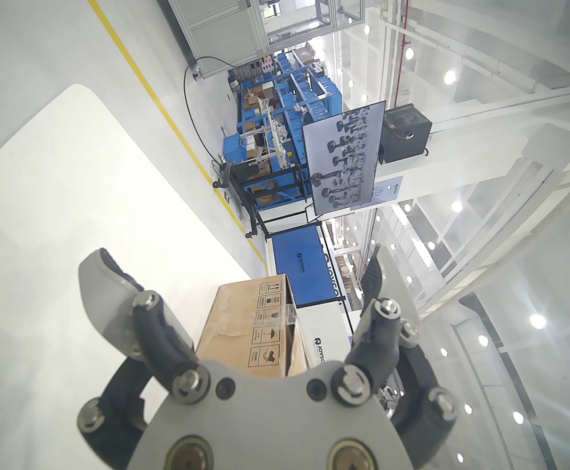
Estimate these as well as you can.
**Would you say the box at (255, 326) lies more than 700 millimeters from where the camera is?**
No.

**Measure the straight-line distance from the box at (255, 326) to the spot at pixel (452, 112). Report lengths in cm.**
492 centimeters.

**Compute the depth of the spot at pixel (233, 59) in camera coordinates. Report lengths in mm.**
2440 millimeters.

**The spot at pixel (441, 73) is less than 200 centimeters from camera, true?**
No.

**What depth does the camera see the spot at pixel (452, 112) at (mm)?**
3403 millimeters.

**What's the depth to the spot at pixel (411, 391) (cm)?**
7 centimeters.

